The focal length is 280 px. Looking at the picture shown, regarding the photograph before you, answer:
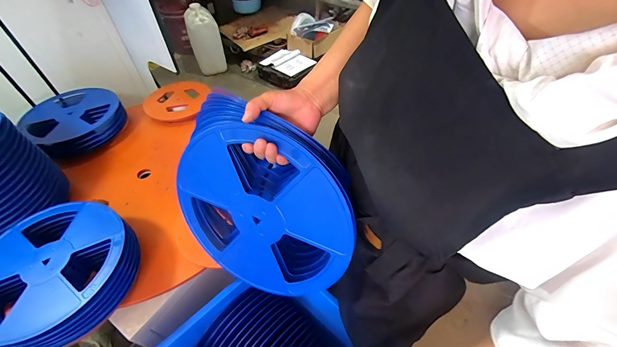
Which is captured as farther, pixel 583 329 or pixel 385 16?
pixel 385 16

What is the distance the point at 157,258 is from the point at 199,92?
29.56 inches

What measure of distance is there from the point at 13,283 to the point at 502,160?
0.957 meters

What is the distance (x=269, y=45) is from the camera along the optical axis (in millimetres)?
2337

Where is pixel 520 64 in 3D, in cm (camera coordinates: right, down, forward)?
(12.8, -6.5, 16.8)

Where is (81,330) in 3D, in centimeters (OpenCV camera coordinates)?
(-48.9, 33.8, 60.1)

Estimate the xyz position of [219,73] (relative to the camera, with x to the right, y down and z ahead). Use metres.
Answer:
(-0.745, -0.843, 2.342)

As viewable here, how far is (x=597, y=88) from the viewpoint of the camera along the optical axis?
13.3 centimetres

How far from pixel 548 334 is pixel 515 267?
0.052 m

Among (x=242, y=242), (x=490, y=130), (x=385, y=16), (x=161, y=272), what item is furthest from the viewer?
(x=161, y=272)

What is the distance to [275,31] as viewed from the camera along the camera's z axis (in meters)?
2.372

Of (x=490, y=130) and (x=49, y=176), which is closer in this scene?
(x=490, y=130)

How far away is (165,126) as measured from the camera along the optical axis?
43.45 inches

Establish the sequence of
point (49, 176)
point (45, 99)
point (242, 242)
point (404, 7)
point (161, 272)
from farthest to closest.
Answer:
point (45, 99) → point (49, 176) → point (161, 272) → point (242, 242) → point (404, 7)

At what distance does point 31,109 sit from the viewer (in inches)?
42.64

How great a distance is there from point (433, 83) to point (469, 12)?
5.0 centimetres

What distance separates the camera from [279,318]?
81.3 centimetres

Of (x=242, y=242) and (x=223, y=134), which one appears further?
(x=242, y=242)

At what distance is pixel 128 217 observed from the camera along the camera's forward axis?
0.841m

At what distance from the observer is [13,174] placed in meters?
0.746

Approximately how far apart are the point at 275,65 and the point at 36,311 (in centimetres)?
196.8

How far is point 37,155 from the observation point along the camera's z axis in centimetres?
82.2

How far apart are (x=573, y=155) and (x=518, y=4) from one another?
101 millimetres
